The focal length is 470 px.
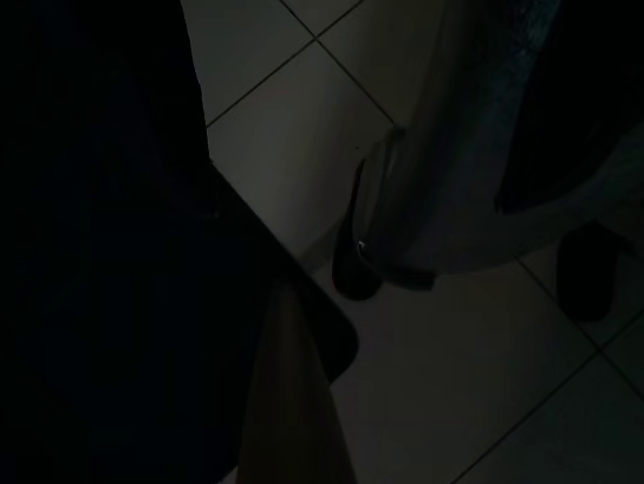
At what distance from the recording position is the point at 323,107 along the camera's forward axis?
0.65 metres

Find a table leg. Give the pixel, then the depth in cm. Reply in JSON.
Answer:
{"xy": [296, 445], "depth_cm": 13.7}

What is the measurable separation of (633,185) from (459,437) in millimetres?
493

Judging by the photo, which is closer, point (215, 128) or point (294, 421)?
point (294, 421)

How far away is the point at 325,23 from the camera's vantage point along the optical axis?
2.202ft

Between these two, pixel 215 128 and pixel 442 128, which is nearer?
pixel 442 128

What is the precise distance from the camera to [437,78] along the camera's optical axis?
174mm

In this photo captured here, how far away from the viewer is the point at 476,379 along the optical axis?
591 mm

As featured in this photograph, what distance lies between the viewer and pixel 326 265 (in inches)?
24.24

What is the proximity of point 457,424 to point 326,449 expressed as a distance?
504 mm

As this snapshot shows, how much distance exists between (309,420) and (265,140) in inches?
20.91

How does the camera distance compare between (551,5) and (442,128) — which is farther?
(442,128)

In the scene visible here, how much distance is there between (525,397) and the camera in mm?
586

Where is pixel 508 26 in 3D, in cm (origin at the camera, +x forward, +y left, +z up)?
(13.1, -5.1, 5.9)

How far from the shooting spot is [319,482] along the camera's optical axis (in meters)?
0.12

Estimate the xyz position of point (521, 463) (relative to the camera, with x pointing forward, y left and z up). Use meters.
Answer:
(0.574, -0.250, -0.277)

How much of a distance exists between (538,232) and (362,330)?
0.41 metres

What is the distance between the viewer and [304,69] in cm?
66.0
